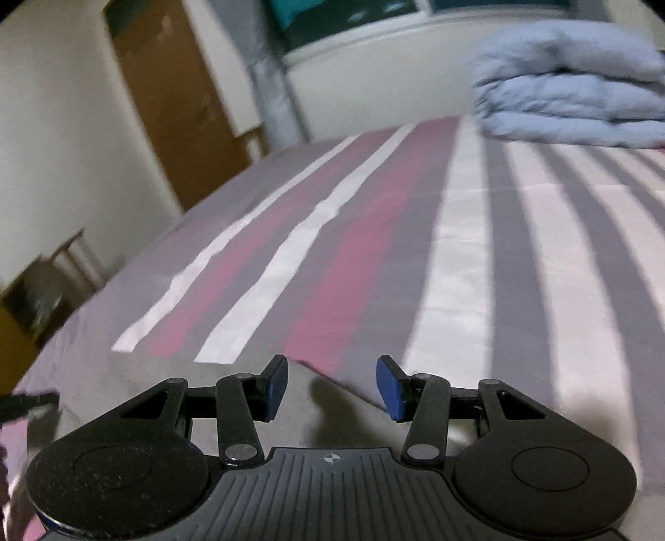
From pixel (x=194, y=177), how far is the pants at pixel (x=333, y=416) (mm)? Just the number.
Answer:
2112
How much more remote from the camera is pixel (x=163, y=248) than pixel (x=488, y=224) (mm)? Just the number.
Answer:
338
Of pixel (x=194, y=177) and the pants at pixel (x=333, y=416), which sits deeper in the scene?
Answer:
pixel (x=194, y=177)
Measured from the camera, is pixel (x=535, y=315) farther than pixel (x=109, y=104)?
Answer:
No.
What is the depth value of pixel (x=477, y=83) (mm)? Just the number.
Answer:
450
Give the 3D distance separating pixel (x=163, y=248) and pixel (x=109, y=104). (in mm) Just the number.
Answer:
1967
Is pixel (x=211, y=265) in excess of 200 mm from the lens?
Answer:
Yes.
Quick check: how far is pixel (x=535, y=315) from pixel (x=477, y=83) (mm)? Just the number.
Answer:
513
